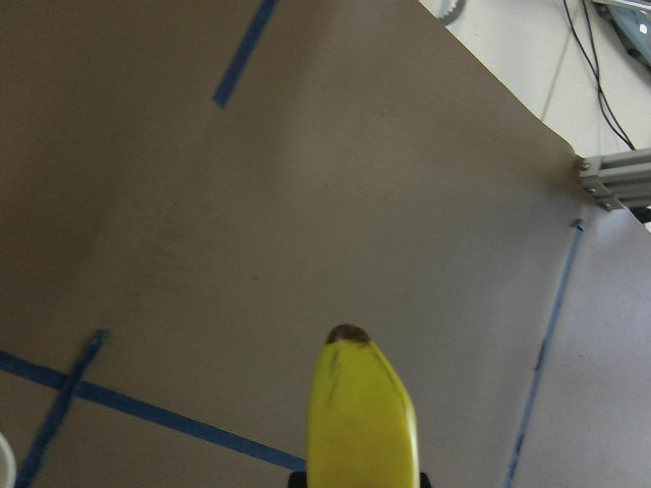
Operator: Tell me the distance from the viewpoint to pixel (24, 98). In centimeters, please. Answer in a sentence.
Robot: The estimated depth of pixel (24, 98) from the camera is 27 centimeters.
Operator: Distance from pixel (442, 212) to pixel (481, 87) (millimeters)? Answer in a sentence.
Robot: Pixel (481, 87) and pixel (442, 212) are 134 millimeters apart.
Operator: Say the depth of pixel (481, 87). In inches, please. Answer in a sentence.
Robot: Pixel (481, 87) appears at a camera distance of 18 inches.
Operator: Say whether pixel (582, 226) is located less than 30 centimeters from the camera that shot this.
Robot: No
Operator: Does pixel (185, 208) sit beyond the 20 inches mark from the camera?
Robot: No
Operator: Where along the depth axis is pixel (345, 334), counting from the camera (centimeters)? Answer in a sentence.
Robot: Looking through the camera, pixel (345, 334) is about 14 centimeters away.
